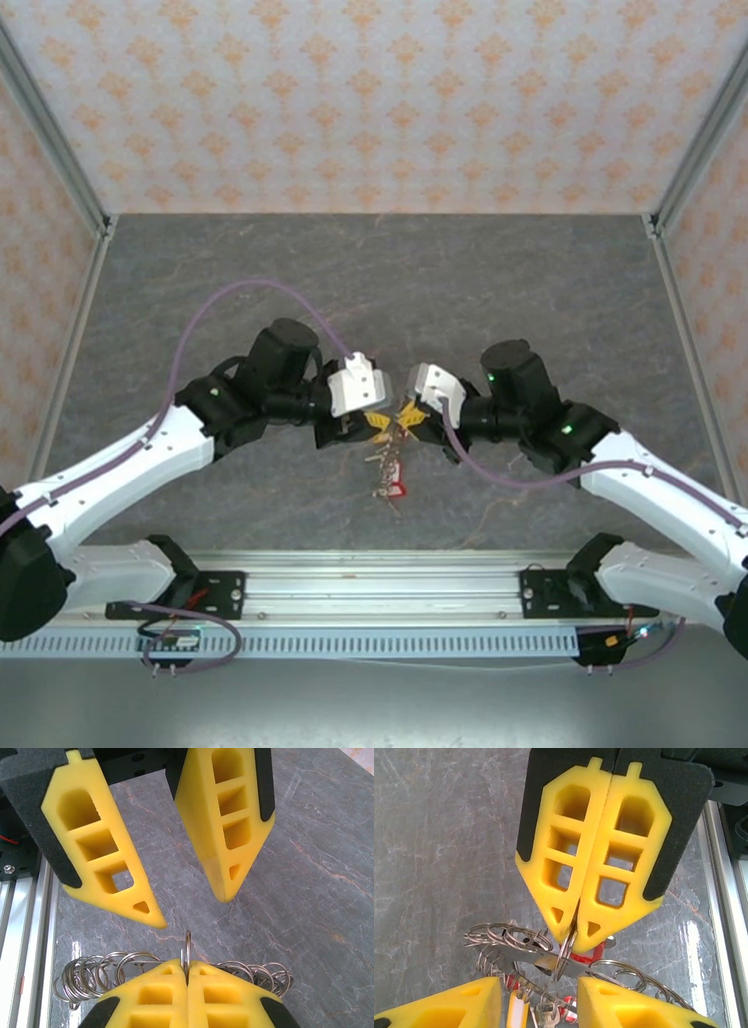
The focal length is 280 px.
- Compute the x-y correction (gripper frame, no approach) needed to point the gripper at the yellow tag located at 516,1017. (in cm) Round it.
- 2 centimetres to the left, 14 centimetres down
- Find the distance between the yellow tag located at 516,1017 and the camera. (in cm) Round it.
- 24 centimetres
